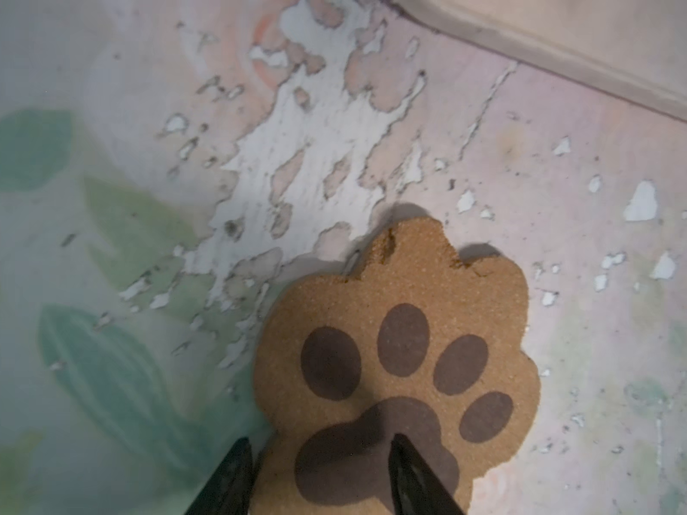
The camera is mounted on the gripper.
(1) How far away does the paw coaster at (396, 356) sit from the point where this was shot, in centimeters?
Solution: 9.9 centimeters
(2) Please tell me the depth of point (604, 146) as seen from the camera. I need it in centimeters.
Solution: 13.1 centimeters
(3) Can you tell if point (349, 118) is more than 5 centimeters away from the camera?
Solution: Yes
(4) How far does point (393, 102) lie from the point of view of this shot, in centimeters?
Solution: 9.9 centimeters
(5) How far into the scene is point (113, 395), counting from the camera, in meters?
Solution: 0.076 meters
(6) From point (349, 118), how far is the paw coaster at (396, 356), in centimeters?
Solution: 7.5 centimeters
